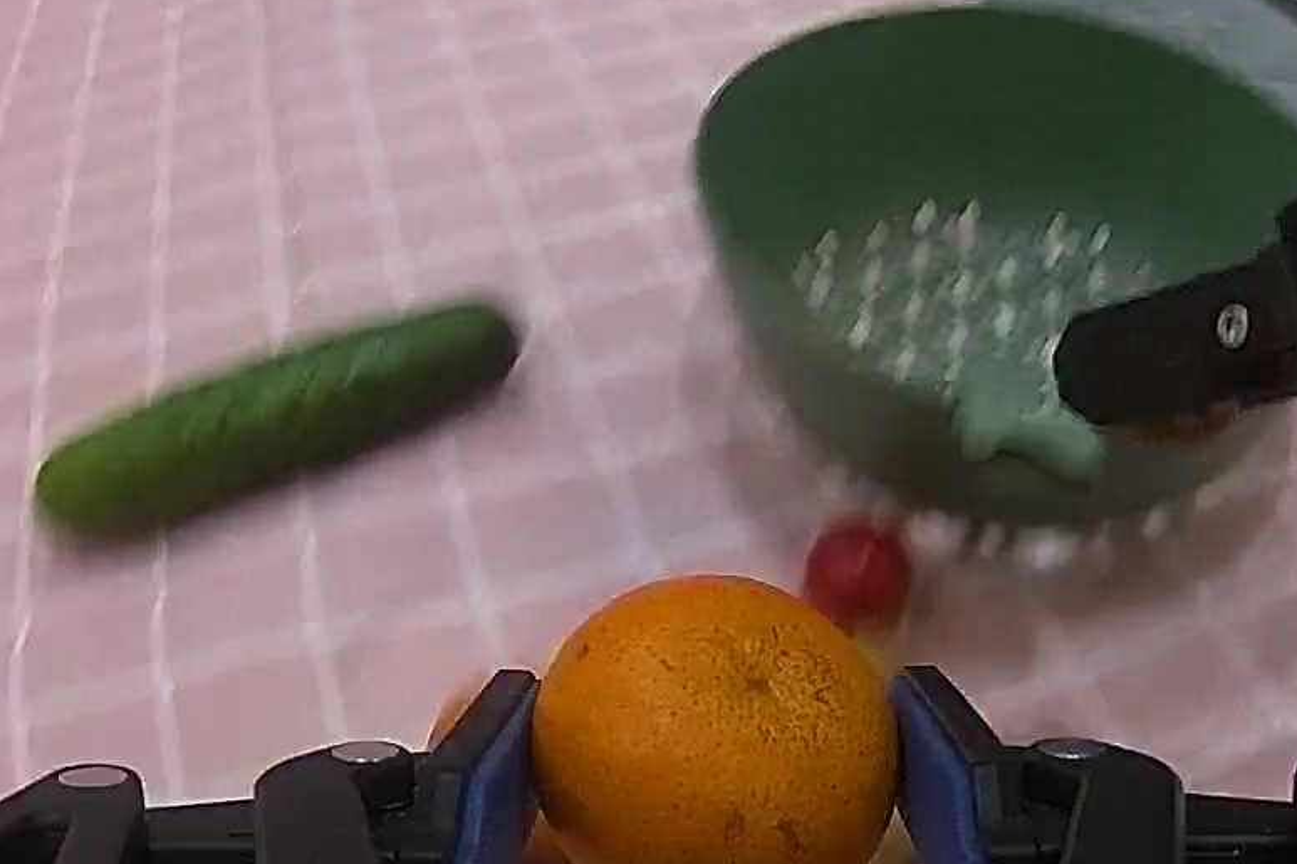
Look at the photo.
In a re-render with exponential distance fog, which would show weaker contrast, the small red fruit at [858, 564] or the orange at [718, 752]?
the small red fruit

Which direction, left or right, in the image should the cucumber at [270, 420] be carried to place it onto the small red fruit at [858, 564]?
right

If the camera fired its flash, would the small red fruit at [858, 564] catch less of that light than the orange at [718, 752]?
yes

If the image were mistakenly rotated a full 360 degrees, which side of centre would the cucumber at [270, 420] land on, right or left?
left

